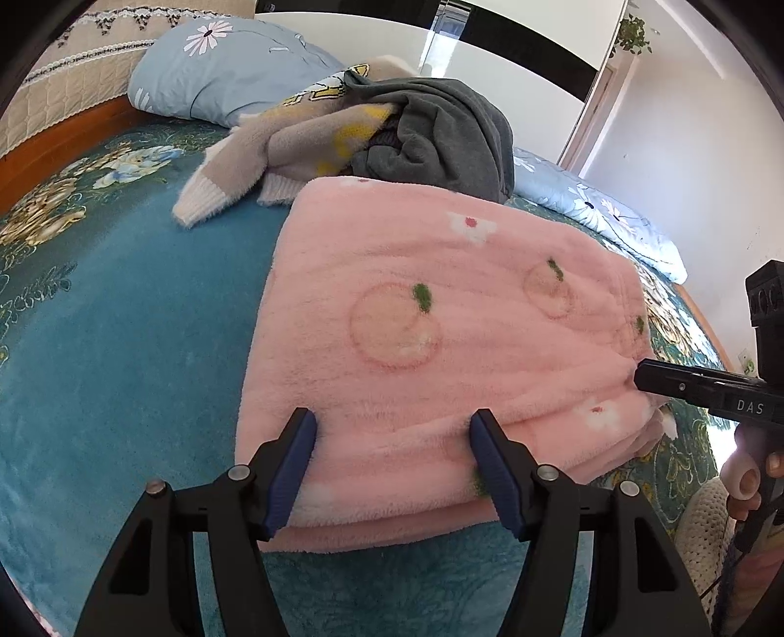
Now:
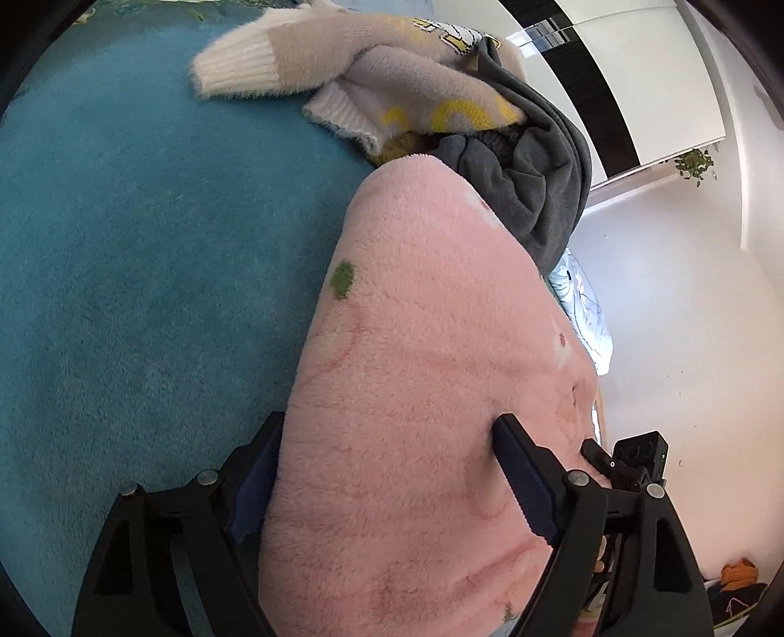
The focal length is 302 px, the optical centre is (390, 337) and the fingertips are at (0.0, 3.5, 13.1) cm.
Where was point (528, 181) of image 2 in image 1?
[408, 145]
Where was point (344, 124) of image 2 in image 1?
[287, 195]
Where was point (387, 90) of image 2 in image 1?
[302, 157]
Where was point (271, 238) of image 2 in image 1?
[253, 280]
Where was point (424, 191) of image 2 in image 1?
[304, 203]
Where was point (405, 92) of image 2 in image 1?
[310, 150]
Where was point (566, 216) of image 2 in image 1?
[473, 147]
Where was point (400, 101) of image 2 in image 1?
[316, 157]
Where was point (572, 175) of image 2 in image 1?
[455, 115]
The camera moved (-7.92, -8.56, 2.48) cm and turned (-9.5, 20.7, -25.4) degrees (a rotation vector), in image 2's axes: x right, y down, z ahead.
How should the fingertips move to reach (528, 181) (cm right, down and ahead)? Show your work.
In image 1: (408, 145)
Lens distortion: significant, but it mostly cancels in the depth
Without the rotation = (408, 145) rotated by (9.5, -20.7, 25.4) degrees = (400, 75)
Disparity in x = 400 - 528 = -128 px
Pixels from centre = 400 - 390 = 10 px
Depth = (focal length · move right - pixels from centre · move ahead) / disparity = (302 · (-7.92) - 10 · 2.48) / (-128) = (-2391.84 - 24.8) / (-128) = -2416.64 / (-128) = 18.9 cm
Right of the camera ≈ 10.6 cm
Down from the camera ≈ -11.9 cm
Offset = (right, down, depth) - fingertips = (10.6, -11.9, 18.9) - (0.0, 3.5, 13.1) = (10.6, -15.4, 5.8) cm
Between the fingers? no
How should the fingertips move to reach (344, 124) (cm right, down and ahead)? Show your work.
In image 1: (287, 195)
Lens distortion: significant, but it mostly cancels in the depth
Without the rotation = (287, 195) rotated by (9.5, -20.7, 25.4) degrees = (238, 24)
Disparity in x = 238 - 344 = -106 px
Pixels from centre = 238 - 390 = -152 px
Depth = (focal length · move right - pixels from centre · move ahead) / disparity = (302 · (-7.92) - (-152) · 2.48) / (-106) = (-2391.84 - (-376.96)) / (-106) = -2014.88 / (-106) = 19.0 cm
Right of the camera ≈ -3.5 cm
Down from the camera ≈ -16.6 cm
Offset = (right, down, depth) - fingertips = (-3.5, -16.6, 19.0) - (0.0, 3.5, 13.1) = (-3.5, -20.1, 5.9) cm
Between the fingers? no
